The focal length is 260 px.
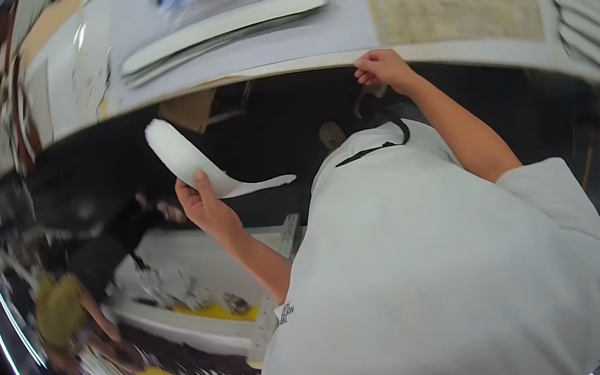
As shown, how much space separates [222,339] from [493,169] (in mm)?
859

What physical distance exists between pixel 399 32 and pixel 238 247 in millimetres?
548

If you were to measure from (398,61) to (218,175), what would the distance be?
378 mm

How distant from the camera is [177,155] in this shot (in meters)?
0.362

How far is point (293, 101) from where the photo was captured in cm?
232.9

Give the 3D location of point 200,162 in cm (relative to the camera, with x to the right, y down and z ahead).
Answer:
(-15.4, -3.4, 37.0)

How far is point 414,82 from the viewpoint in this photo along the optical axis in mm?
386

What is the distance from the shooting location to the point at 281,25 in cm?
47.8

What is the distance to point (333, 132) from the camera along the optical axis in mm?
1225

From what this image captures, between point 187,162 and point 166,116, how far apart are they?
702 millimetres

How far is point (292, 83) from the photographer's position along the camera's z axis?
229.2cm

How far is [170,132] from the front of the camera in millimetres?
383

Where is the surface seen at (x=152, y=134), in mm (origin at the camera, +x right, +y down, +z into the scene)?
(-264, -83, 389)

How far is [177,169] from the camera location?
0.362m

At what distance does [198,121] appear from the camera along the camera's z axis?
2.912ft

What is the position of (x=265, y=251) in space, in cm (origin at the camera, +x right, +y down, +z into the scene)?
(-6.2, 11.0, 43.1)
